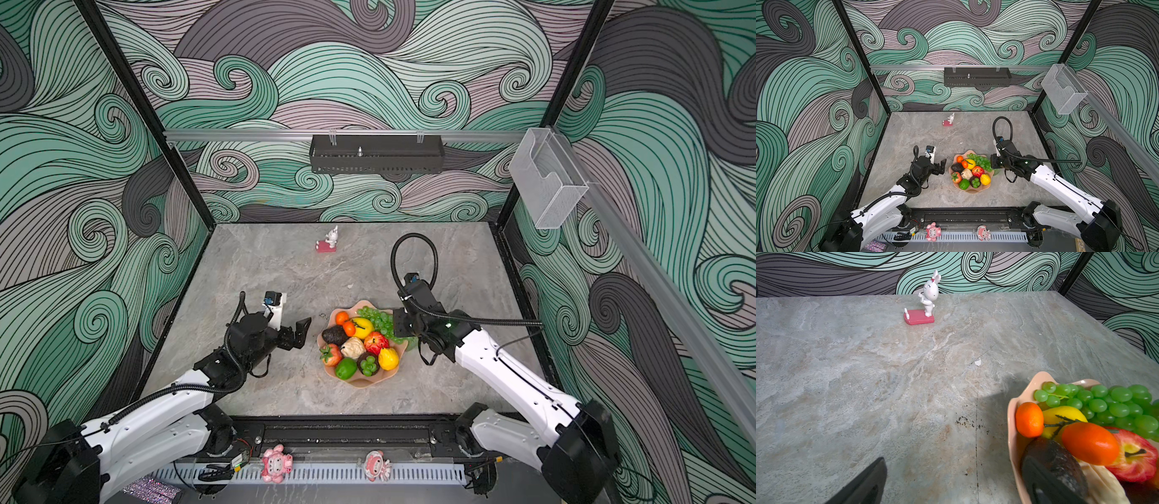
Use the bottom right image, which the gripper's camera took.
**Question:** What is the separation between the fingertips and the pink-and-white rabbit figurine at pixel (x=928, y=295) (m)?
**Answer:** 0.346

